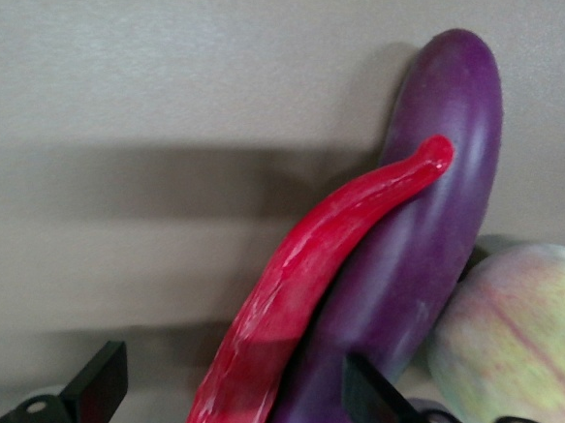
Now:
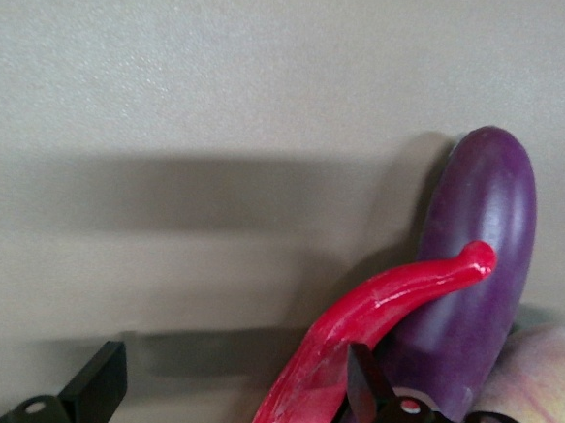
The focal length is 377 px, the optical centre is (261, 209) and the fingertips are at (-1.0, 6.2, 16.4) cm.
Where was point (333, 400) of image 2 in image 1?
[296, 324]
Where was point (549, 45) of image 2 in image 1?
out of view
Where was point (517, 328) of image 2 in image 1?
[490, 252]
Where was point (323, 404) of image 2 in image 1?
[285, 329]
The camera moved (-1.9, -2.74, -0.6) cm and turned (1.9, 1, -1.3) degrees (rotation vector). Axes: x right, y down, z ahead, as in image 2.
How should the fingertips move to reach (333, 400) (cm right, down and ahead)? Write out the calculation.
Same point in image 1: (296, 324)
Lens distortion: small
With the camera's turn undone = (296, 324) rotated by (-1.9, -1, 1.3) degrees = (287, 338)
Parallax in y = 338 - 400 = -62 px
Pixels from centre = 338 - 209 = 129 px
Depth = (focal length * move down - pixels from centre * move ahead) / parallax = (377 * (-2.74) - 129 * (-0.6)) / (-62) = (-1032.98 - (-77.4)) / (-62) = -955.58 / (-62) = 15.4 cm
Right of the camera = (x - centre x) * depth / focal length = (333 - 261) * 15.4 / 377 = 2.9 cm
Down from the camera = (y - centre y) * depth / focal length = (400 - 209) * 15.4 / 377 = 7.8 cm
Offset = (right, down, depth) - fingertips = (2.9, 7.8, 15.4) - (-1.0, 6.2, 16.4) = (3.9, 1.6, -1.0) cm
Would closing now pinch that exact spot? maybe
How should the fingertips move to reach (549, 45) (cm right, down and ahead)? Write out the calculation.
Same point in image 1: out of view, so can't triangulate
Estimated depth: about 15.7 cm
Right of the camera = (x - centre x) * depth / focal length = (549 - 261) * 15.7 / 377 = 12.0 cm
Down from the camera = (y - centre y) * depth / focal length = (45 - 209) * 15.7 / 377 = -6.8 cm
Offset = (right, down, depth) - fingertips = (12.0, -6.8, 15.7) - (-1.0, 6.2, 16.4) = (13.0, -13.0, -0.7) cm
Would closing now pinch that exact spot? no
